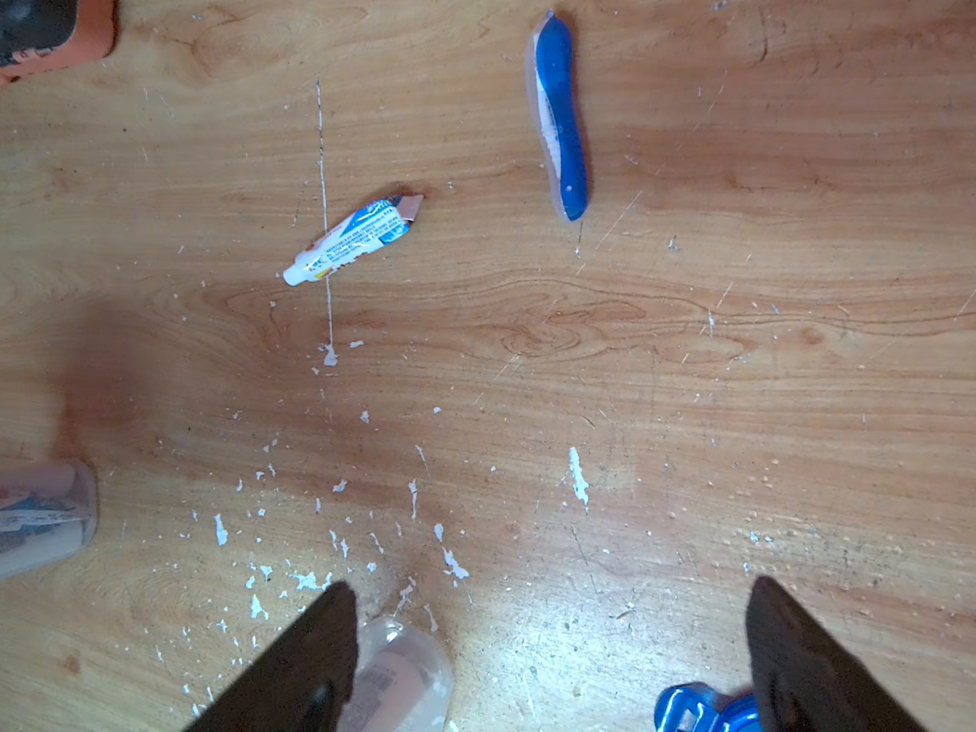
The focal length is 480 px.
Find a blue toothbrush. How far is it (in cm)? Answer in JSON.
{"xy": [559, 114], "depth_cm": 26.2}
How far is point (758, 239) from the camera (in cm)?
24.2
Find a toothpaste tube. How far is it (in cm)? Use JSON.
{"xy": [355, 241], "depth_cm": 29.0}
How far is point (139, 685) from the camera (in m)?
0.34
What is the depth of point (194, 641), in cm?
32.9
